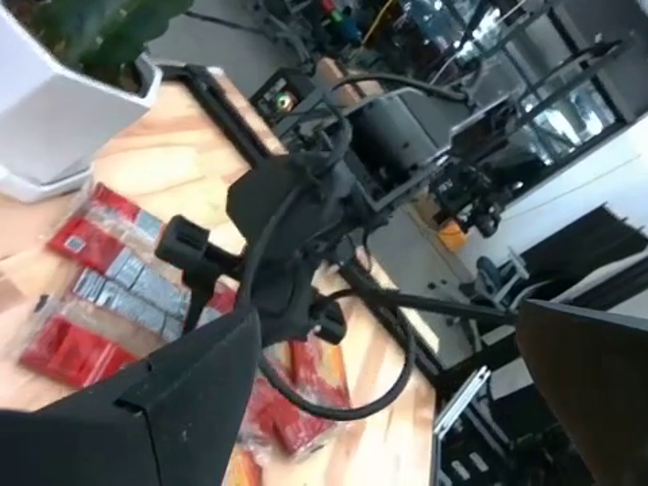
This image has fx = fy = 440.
**Question:** How far into the scene is the spot at pixel (428, 452), counting from the camera? Report lengths in inches.
**Answer:** 26.9

**Question:** Which is nearer to the camera, would you say: the spot at pixel (450, 330) or the spot at pixel (143, 316)?
**Answer:** spot at pixel (143, 316)

**Question:** What is the distance between the camera and the spot at pixel (393, 463)? Report lengths in inches.
**Answer:** 23.2

**Question:** Depth estimate for the spot at pixel (570, 45), please. Report lengths in inches.
**Answer:** 165.8

**Question:** Which object, the spot at pixel (644, 101) or the spot at pixel (488, 458), has more distance to the camera?
**Answer:** spot at pixel (644, 101)

